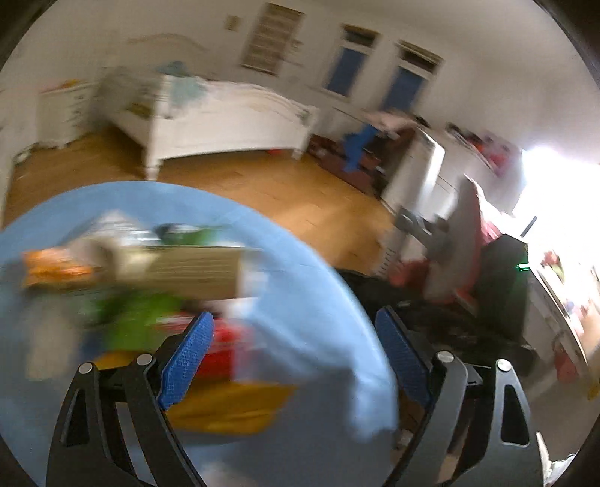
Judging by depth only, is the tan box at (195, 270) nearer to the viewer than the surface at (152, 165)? yes
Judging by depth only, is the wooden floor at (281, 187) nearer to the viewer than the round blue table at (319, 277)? no
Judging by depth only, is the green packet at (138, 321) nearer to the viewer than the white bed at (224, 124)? yes
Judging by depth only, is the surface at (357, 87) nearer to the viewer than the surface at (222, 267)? no
